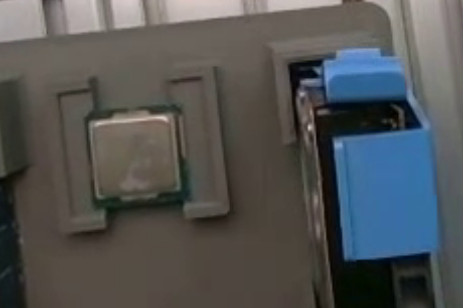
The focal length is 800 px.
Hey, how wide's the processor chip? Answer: 3.4cm.
